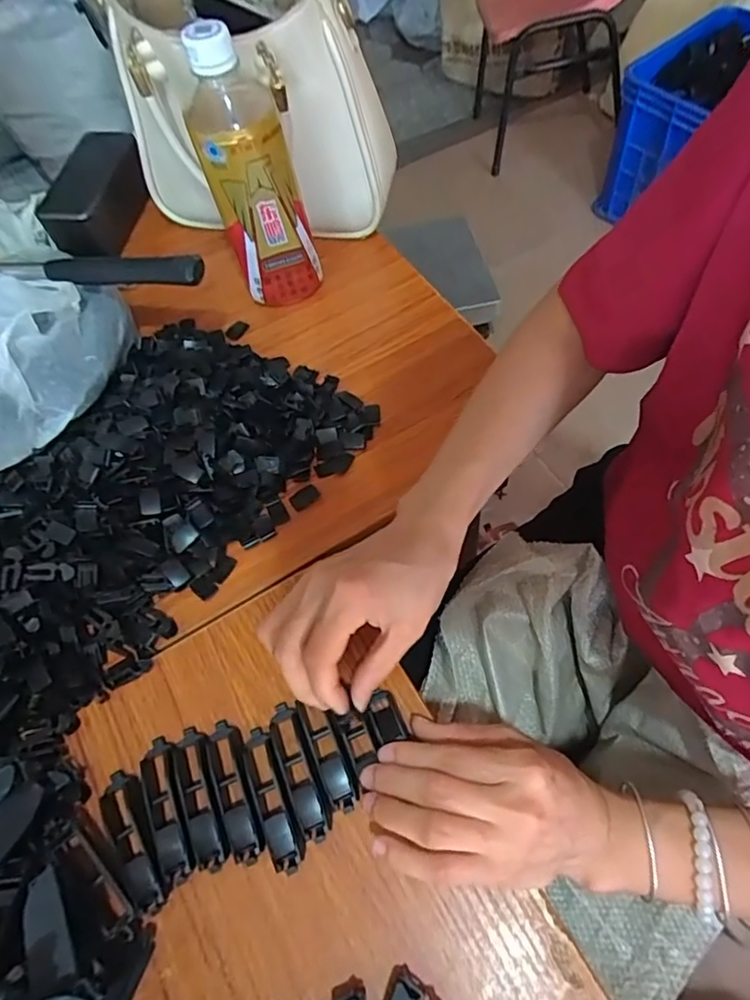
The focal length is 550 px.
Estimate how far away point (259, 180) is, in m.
0.400
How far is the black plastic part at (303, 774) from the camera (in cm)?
31.6
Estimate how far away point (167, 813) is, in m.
0.303
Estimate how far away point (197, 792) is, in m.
0.305
